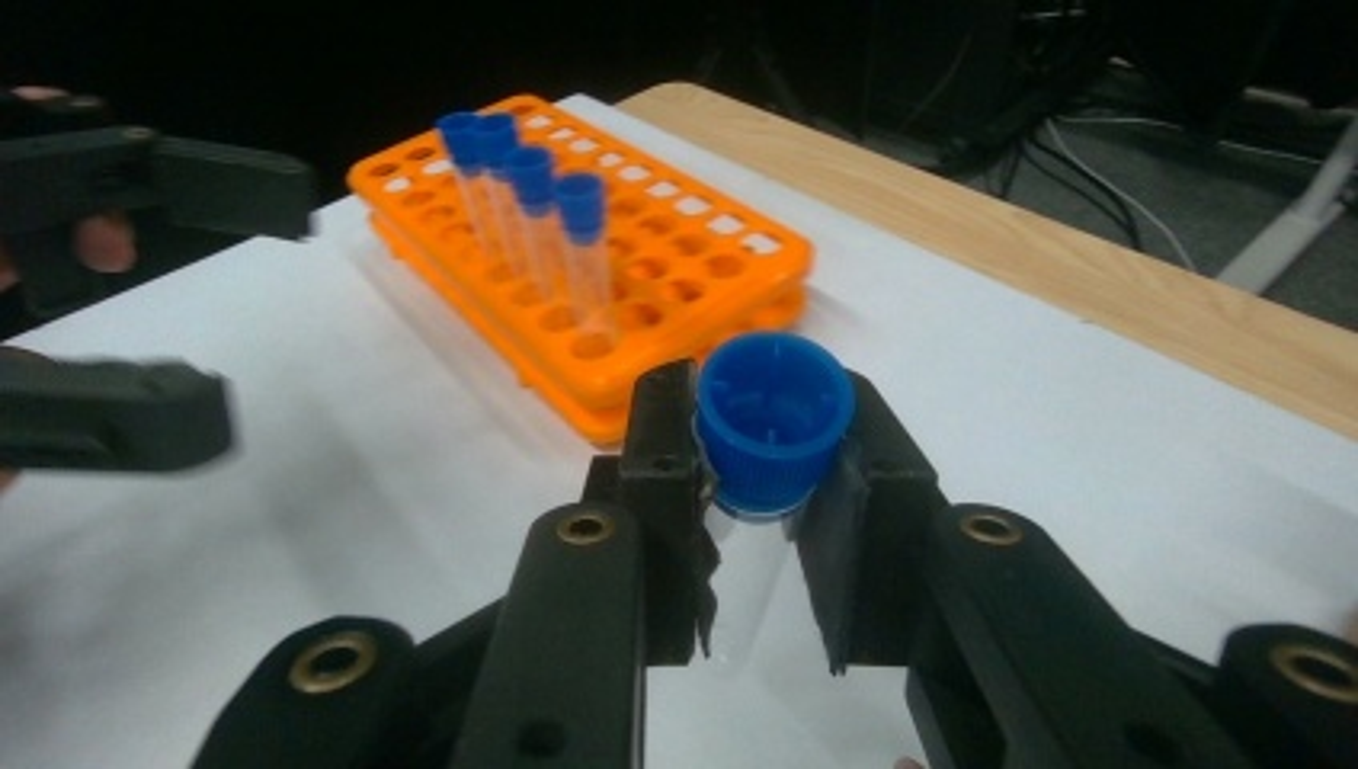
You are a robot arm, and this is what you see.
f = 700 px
need width of the blue cap at pixel [776, 392]
[cm] Answer in a sentence.
Answer: To grasp the blue cap at pixel [776, 392], the gripper must open about 1.7 cm.
Of the blue cap at pixel [776, 392] and the orange rack at pixel [709, 264], which lies nearer to the camera? Answer in a sentence.
Answer: Depth-wise, of the blue cap at pixel [776, 392] and the orange rack at pixel [709, 264], the nearer is the blue cap.
Between the orange rack at pixel [709, 264] and the blue cap at pixel [776, 392], how far is it? [cm] Answer in a sentence.
Answer: As the crow flies, the blue cap at pixel [776, 392] to the orange rack at pixel [709, 264] is 21.8 cm.
